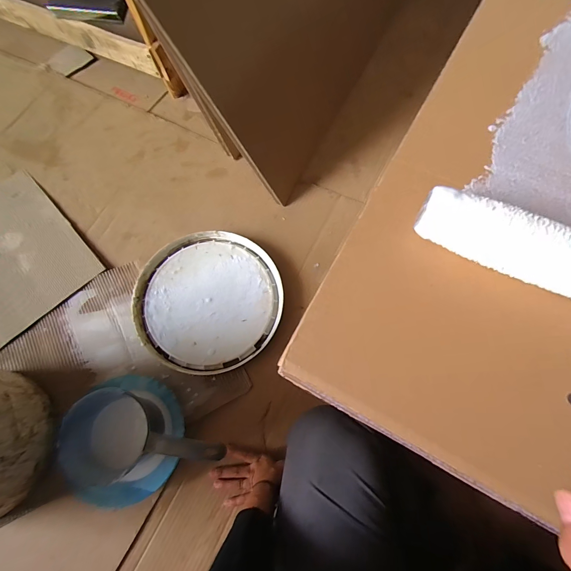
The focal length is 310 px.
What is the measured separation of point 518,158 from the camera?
1.296 ft

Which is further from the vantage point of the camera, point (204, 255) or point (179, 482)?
point (204, 255)

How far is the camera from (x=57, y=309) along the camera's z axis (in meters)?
0.65

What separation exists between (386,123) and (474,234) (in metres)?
0.69

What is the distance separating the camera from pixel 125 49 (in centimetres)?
75.5

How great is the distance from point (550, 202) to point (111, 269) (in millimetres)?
778

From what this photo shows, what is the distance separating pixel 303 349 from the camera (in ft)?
1.03

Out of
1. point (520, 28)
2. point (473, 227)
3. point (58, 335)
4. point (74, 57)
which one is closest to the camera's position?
point (473, 227)

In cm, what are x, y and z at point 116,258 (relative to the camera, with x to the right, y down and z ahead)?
(-38.7, -6.0, 70.0)

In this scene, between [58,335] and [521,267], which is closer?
[521,267]

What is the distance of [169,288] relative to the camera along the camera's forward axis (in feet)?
2.15

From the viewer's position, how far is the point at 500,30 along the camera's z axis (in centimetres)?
47.3

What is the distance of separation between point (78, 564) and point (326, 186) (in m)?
0.90

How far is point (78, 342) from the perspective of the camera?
2.094ft

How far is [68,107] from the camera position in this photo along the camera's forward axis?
2.755 ft

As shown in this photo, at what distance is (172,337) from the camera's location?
62.1 cm

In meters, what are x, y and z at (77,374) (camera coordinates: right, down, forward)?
(-0.424, 0.183, 0.606)

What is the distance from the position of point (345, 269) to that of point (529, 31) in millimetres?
471

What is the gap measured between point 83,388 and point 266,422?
37.4cm

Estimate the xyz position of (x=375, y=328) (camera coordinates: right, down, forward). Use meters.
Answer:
(0.098, 0.048, 0.336)

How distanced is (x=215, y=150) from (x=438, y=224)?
0.65 metres

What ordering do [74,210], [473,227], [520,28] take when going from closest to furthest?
[473,227], [520,28], [74,210]
